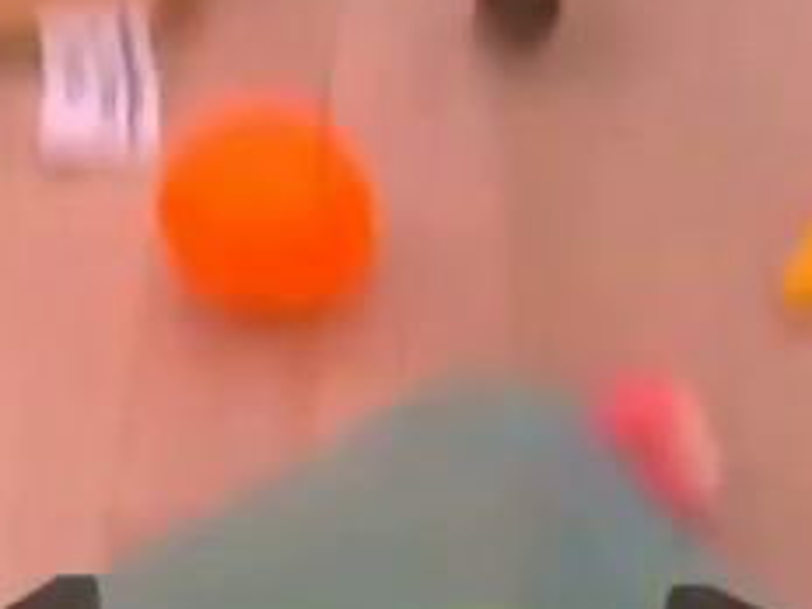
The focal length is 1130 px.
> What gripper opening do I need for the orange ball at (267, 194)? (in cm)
5.1 cm, roughly.
